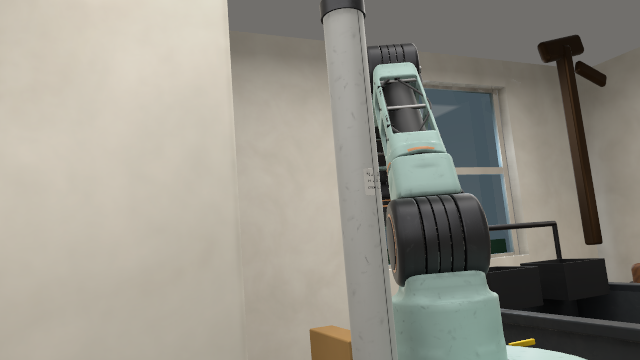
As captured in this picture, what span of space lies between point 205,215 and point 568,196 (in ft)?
14.007

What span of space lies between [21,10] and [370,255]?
2.521 ft

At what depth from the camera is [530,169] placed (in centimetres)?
423.6

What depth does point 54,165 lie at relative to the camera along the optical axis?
2.712 ft

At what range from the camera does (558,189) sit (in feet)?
14.217

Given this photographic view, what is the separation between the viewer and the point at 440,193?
66.7cm

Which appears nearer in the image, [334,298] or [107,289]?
[107,289]

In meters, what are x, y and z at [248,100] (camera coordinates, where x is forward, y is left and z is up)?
(3.284, 0.494, 0.550)

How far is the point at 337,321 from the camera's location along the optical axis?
327.7cm

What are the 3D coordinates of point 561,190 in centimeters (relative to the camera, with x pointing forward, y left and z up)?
(434.7, -221.0, -9.6)

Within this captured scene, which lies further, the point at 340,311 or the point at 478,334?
the point at 340,311

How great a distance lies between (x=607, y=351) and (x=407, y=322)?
3.732 feet

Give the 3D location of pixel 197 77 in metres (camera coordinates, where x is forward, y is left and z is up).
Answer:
(0.953, 0.246, 0.206)

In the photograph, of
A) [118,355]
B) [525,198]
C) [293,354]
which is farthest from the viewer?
[525,198]

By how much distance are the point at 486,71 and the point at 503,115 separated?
0.431 metres

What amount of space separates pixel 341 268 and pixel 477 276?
9.145 ft

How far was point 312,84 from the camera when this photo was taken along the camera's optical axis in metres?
3.503

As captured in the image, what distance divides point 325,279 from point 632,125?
3230 millimetres

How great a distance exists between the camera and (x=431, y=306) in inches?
23.27

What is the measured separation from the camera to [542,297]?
2.294 m

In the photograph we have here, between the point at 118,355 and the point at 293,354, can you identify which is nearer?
the point at 118,355

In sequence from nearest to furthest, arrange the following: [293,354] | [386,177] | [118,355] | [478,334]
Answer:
1. [478,334]
2. [118,355]
3. [386,177]
4. [293,354]

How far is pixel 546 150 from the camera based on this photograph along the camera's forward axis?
435.4 centimetres
